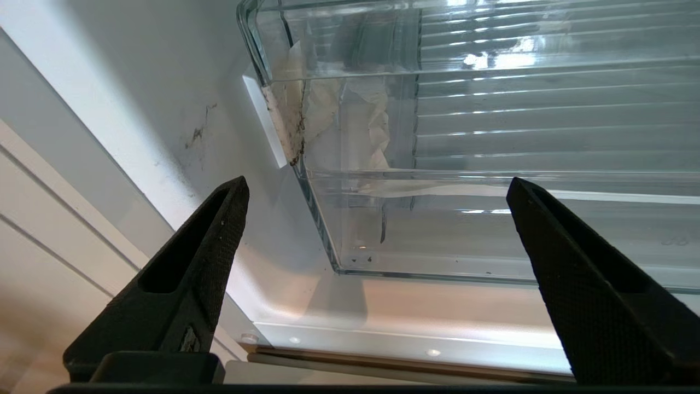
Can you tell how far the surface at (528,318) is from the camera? 20.3cm
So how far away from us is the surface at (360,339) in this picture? 23.7cm
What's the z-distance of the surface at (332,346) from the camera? 24.1cm
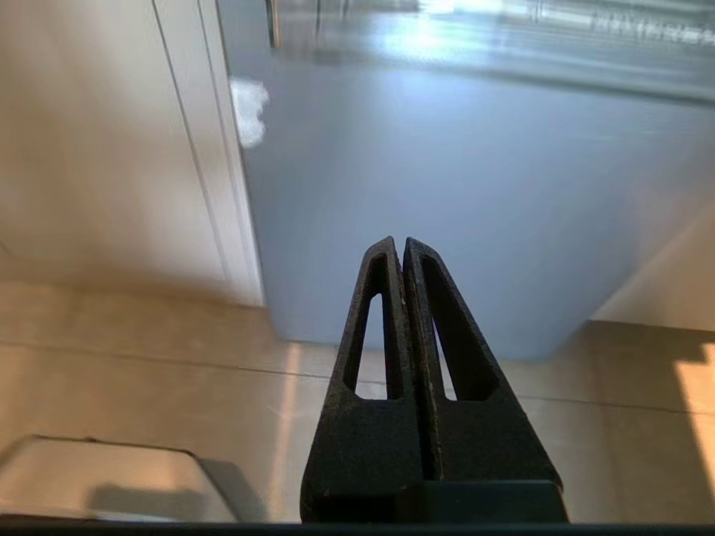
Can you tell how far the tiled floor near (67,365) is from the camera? 105.8cm
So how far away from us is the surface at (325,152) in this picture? 61.4cm
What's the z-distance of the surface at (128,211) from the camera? 88.7cm
